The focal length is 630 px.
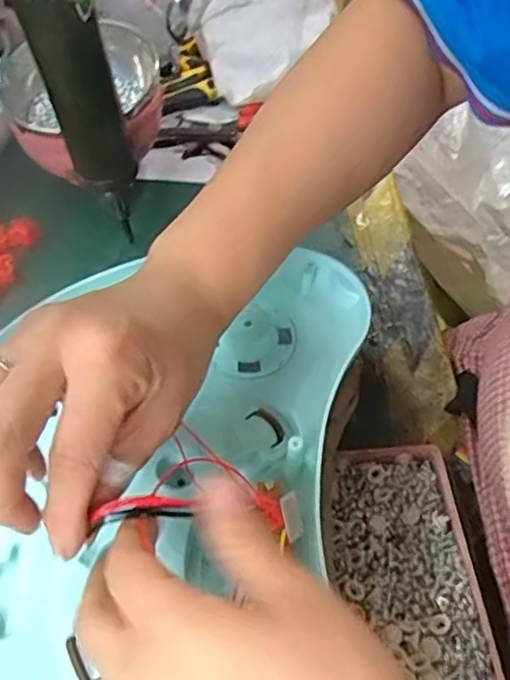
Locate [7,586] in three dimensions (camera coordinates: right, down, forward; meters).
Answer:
(-0.111, 0.110, 0.277)

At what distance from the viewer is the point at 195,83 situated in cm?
57.5

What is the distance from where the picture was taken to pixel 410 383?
1.295 ft

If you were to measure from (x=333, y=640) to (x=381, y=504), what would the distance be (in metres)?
0.173

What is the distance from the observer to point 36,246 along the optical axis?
46.3cm

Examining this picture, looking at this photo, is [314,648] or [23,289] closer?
[314,648]

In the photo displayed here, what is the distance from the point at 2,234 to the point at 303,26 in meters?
0.368

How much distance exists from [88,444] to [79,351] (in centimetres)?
3.2

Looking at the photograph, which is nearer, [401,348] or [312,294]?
[312,294]

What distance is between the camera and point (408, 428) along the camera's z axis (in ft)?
1.229

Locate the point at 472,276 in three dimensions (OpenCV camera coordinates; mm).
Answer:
(337, -101, 998)

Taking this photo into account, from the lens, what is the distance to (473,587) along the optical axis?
12.14 inches

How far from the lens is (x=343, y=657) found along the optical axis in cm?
16.8

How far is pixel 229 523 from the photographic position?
206 millimetres

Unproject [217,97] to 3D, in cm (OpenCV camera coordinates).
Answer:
(-3.5, -22.4, 57.5)

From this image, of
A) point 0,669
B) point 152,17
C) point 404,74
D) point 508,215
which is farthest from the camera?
point 508,215

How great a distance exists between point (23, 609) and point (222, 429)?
0.398ft

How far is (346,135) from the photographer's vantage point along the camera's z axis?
304 millimetres

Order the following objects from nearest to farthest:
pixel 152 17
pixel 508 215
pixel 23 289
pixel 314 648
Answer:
pixel 314 648
pixel 23 289
pixel 152 17
pixel 508 215

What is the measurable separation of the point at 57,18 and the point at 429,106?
198mm

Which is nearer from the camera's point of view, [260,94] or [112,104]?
[112,104]

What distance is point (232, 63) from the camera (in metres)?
0.573

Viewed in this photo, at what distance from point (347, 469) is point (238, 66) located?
0.395m
